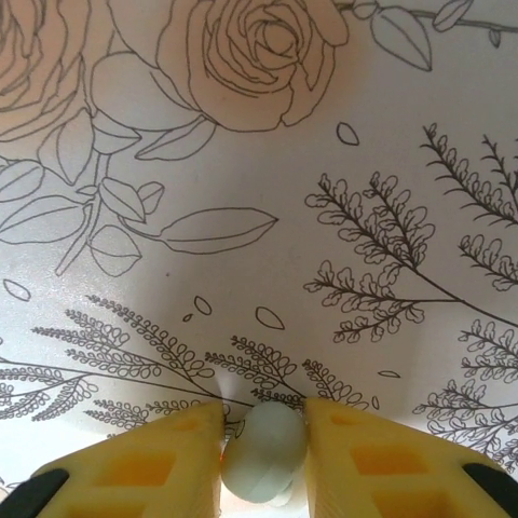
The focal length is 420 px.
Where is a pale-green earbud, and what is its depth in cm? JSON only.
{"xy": [264, 454], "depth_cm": 8.0}
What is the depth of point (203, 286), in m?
0.08
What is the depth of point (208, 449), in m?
0.07
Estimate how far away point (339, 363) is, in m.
0.09
